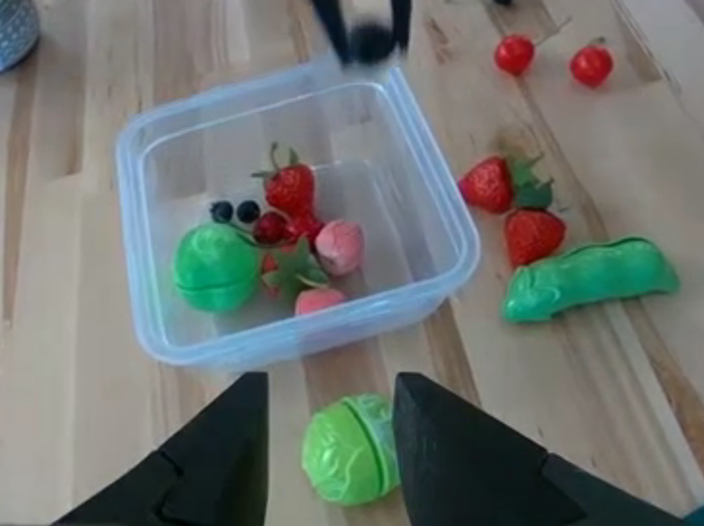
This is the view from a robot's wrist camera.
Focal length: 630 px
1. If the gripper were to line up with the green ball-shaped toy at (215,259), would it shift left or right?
left
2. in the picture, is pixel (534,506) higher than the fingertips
no
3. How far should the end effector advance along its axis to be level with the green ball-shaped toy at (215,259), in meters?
0.230 m
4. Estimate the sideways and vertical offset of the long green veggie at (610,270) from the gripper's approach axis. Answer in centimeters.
15.7 cm right and 4.2 cm down
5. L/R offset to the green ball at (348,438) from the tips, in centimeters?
1.8 cm right
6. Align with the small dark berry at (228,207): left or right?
left
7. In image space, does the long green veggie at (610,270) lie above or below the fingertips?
above
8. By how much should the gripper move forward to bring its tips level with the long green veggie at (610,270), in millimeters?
213 mm
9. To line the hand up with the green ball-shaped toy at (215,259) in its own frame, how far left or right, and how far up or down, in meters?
0.050 m left and 0.041 m down
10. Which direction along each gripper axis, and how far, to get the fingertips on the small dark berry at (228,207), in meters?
0.048 m left, 0.026 m down and 0.298 m forward
